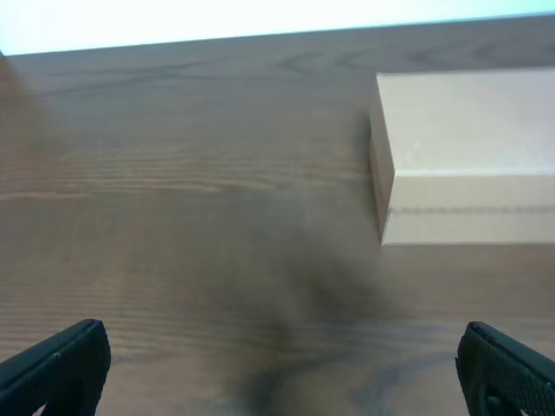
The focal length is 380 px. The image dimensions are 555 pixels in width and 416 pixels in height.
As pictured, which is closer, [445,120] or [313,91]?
[445,120]

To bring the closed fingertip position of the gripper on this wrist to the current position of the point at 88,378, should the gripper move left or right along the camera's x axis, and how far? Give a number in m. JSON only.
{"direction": "left", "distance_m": 0.046}

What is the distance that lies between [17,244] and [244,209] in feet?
0.814

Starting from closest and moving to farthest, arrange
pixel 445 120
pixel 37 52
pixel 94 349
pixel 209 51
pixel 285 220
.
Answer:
pixel 94 349, pixel 445 120, pixel 285 220, pixel 209 51, pixel 37 52

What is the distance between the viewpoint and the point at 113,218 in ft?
1.354

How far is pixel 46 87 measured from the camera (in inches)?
23.60

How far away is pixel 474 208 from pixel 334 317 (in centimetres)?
14.7

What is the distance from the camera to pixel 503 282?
1.065 ft

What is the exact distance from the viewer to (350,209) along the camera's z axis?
1.278ft

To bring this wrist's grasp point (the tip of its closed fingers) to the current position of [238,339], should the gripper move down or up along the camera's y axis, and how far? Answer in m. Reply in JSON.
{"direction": "down", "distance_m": 0.077}

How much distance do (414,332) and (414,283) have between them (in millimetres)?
44

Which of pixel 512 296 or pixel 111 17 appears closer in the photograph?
pixel 512 296

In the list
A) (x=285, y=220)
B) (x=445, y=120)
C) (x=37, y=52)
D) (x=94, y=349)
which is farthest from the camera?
(x=37, y=52)

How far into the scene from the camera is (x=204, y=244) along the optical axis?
0.380 metres

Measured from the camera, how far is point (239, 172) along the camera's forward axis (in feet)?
1.435

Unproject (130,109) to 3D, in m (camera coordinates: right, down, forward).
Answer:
(-0.212, -0.142, 0.538)

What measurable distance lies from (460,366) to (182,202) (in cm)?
35.9

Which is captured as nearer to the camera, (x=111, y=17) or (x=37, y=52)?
(x=111, y=17)

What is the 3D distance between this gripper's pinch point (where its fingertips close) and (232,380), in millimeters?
229

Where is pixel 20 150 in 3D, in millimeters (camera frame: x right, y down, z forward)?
(-347, -77, 503)

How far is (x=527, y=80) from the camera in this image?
1.091ft

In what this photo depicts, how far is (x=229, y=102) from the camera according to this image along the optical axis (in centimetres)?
52.6

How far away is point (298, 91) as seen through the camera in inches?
20.72

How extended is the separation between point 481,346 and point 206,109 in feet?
1.606

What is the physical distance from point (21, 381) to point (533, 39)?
2.321 feet

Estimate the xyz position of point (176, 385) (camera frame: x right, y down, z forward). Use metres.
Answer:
(-0.081, 0.142, 0.298)

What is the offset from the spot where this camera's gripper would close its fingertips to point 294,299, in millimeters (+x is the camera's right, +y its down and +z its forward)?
(15, 48, 239)
